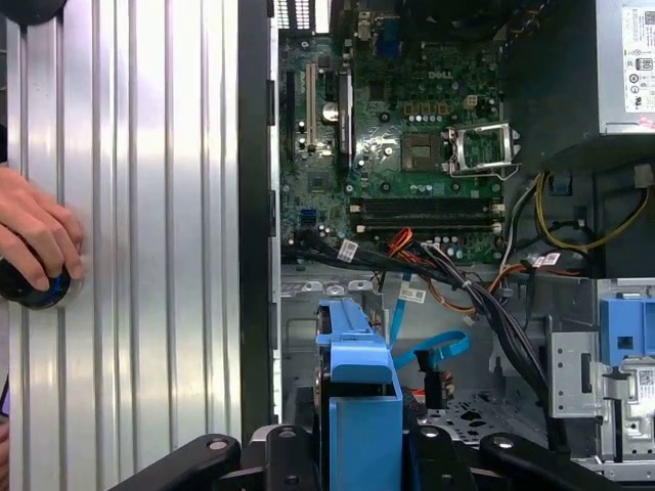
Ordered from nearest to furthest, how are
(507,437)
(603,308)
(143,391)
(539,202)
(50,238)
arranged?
(507,437), (603,308), (50,238), (539,202), (143,391)

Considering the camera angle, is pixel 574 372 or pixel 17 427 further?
pixel 17 427

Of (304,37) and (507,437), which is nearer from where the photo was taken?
(507,437)

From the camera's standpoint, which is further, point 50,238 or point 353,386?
point 50,238

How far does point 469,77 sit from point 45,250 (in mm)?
464

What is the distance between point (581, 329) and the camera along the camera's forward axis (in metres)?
0.30

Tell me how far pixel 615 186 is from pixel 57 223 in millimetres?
568

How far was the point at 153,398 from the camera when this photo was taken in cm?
44.1

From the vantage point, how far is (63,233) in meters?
0.40

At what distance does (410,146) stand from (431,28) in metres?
0.11

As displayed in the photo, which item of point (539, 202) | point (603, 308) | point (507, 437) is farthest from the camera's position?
point (539, 202)

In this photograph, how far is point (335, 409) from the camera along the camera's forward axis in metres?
0.11

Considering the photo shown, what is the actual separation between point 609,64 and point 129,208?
0.46 m

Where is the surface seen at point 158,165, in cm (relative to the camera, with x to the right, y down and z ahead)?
(-18.3, -9.3, 44.5)

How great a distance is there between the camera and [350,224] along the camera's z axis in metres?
0.43

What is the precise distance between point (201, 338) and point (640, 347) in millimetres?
391

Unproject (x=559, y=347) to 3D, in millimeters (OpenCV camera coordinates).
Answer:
(166, 69, 285)

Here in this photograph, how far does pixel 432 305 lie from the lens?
44.5 cm

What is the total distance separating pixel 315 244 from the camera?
37.4 centimetres

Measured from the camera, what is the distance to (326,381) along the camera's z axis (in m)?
0.12

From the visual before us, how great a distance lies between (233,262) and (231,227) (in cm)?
3.8

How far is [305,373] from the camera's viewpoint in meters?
0.44

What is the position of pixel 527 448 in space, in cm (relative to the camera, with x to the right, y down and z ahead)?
(5.3, 5.2, 10.6)
